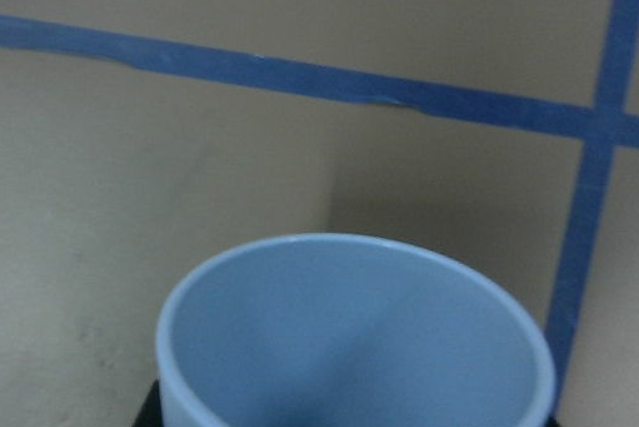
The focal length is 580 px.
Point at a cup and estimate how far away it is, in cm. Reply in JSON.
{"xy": [329, 360], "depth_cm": 15.9}
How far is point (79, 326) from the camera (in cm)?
19.2
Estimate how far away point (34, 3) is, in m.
0.177
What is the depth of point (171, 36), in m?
0.177
